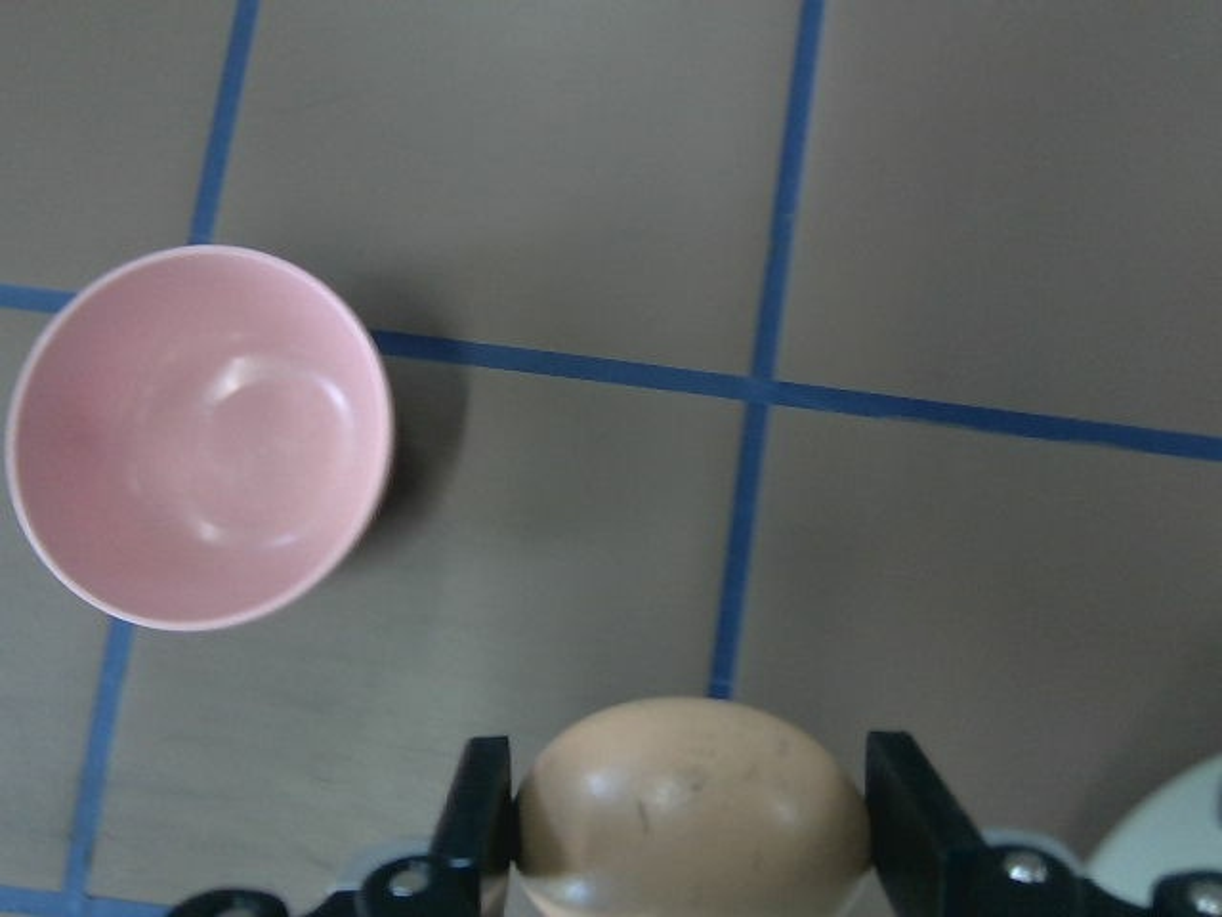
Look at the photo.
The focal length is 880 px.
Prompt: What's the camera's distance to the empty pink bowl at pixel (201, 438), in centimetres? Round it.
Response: 37 cm

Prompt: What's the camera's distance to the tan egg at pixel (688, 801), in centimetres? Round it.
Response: 14 cm

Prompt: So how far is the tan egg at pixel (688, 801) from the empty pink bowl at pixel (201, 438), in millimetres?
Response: 302 mm

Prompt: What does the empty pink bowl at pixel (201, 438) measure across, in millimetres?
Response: 144 mm

